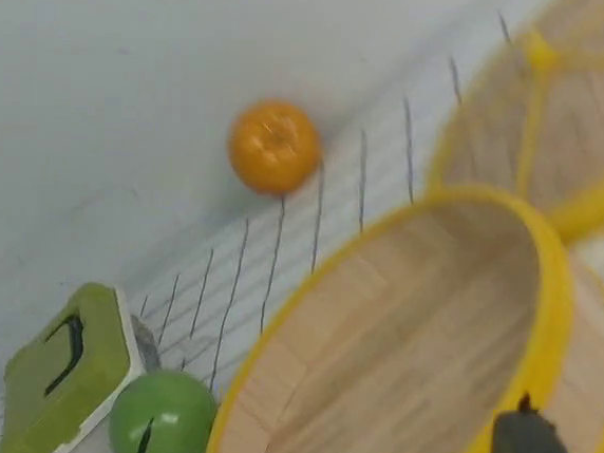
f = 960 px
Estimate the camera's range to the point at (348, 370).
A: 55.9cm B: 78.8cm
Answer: A
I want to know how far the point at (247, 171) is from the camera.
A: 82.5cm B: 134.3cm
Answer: A
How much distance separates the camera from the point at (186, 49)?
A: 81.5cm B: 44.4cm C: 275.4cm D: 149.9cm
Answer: A
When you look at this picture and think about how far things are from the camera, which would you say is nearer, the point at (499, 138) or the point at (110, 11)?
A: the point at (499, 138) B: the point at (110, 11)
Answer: A
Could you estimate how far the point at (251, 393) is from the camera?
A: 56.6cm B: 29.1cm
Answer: A
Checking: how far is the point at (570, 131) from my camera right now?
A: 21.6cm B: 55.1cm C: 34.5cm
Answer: B
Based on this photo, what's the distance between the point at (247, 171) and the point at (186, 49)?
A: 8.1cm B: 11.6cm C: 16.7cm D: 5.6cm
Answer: B
